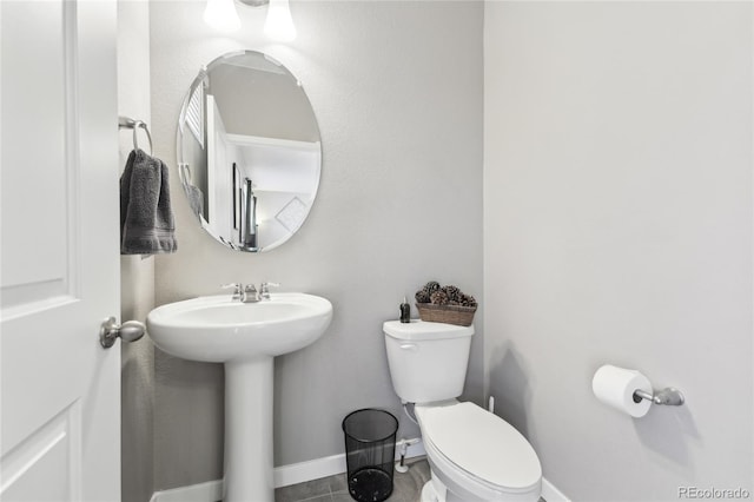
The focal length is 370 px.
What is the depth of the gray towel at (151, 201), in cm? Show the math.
Opposite edges: (140, 148), (142, 255)
True span: about 29.2 cm
Apparent span = sqrt((142 - 140)^2 + (255 - 148)^2) = 107 px
Distance from the camera = focal length * true span / apparent span = 370 * 29.2 / 107 = 101.0 cm
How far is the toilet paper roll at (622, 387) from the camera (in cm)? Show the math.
Opposite edges: (593, 375), (652, 404)
True span: about 19.6 cm
Apparent span = sqrt((652 - 593)^2 + (404 - 375)^2) = 66 px
Distance from the camera = focal length * true span / apparent span = 370 * 19.6 / 66 = 109.9 cm
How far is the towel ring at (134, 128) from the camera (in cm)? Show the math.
Opposite edges: (123, 116), (151, 156)
True span: about 13.2 cm
Apparent span = sqrt((151 - 123)^2 + (156 - 116)^2) = 49 px
Distance from the camera = focal length * true span / apparent span = 370 * 13.2 / 49 = 99.7 cm
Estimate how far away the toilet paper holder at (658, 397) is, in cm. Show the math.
Opposite edges: (632, 395), (684, 397)
True span: about 15.0 cm
Apparent span = sqrt((684 - 632)^2 + (397 - 395)^2) = 52 px
Distance from the camera = focal length * true span / apparent span = 370 * 15.0 / 52 = 106.7 cm
